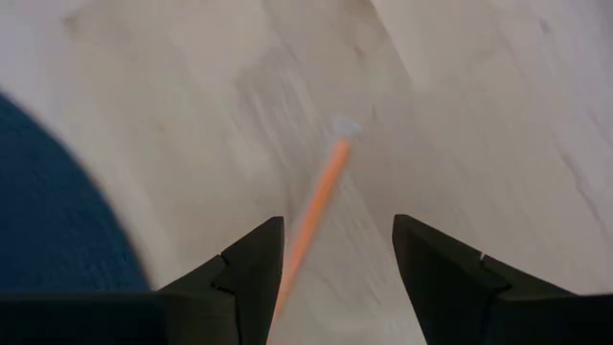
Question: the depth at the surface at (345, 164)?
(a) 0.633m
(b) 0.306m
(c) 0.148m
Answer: c

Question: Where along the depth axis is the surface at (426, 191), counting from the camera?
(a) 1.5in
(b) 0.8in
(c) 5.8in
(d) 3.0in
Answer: c

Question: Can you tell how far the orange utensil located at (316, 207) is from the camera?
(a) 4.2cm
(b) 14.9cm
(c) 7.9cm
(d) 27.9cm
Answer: b

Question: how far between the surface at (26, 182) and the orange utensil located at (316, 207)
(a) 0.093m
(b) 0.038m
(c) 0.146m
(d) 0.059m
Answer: c

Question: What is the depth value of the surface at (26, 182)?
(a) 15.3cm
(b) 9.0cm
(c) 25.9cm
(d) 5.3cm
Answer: a

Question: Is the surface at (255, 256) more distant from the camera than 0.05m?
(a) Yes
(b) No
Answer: a

